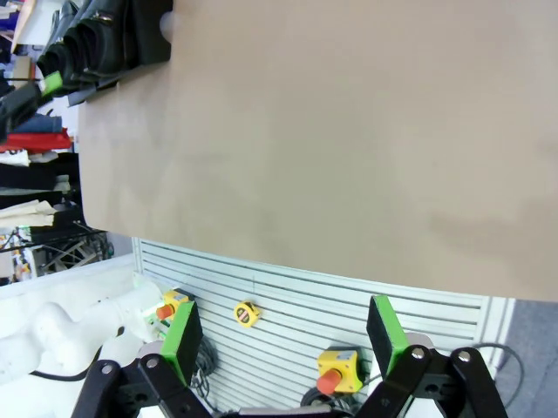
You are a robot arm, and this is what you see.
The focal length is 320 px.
- Tell me how far into the scene the yellow tape measure sits, measured from the camera. Measure in inches.
- approximately 27.8 inches
- Would you mind estimating how wide the yellow tape measure is in inches?
- approximately 2.3 inches
